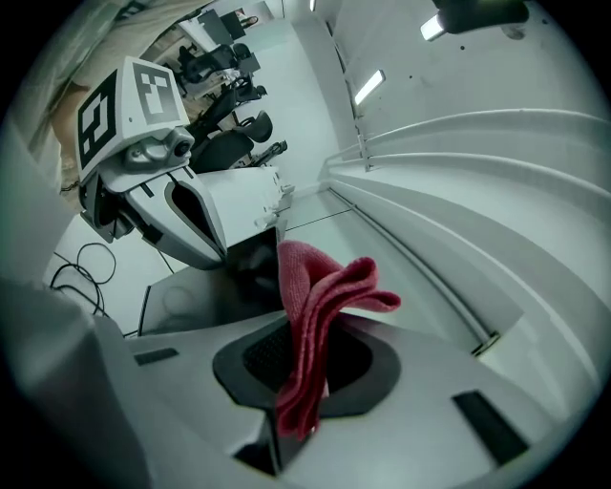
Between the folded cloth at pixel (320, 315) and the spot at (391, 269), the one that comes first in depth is the folded cloth at pixel (320, 315).
